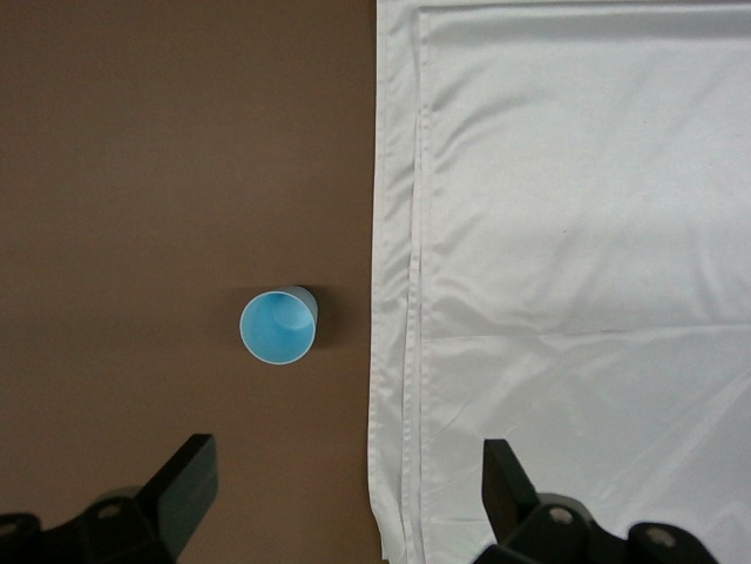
> would moving the gripper left put more distance between it and the cloth at pixel (563, 235)?
Yep.
> Imagine sliding the blue cup at pixel (278, 327) to where the cloth at pixel (563, 235) is: how far left/right, up/down and forward/back does it go, by the camera's axes? [mm] Positive means right and down and forward.
[328, -106, -25]
